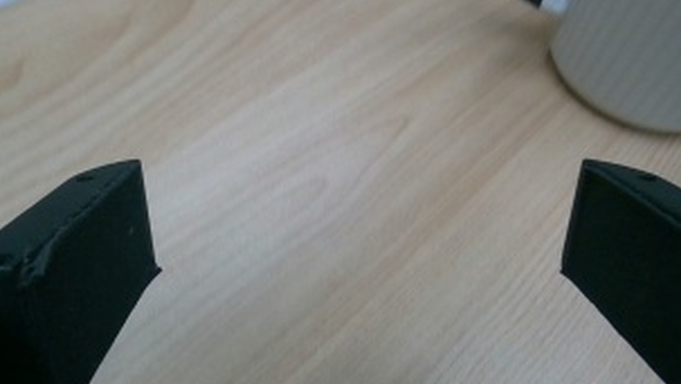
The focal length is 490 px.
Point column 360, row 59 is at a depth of 224 millimeters.
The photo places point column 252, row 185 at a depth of 178 millimeters.
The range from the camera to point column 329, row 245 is 167 millimeters.
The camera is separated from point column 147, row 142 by 185 millimeters.
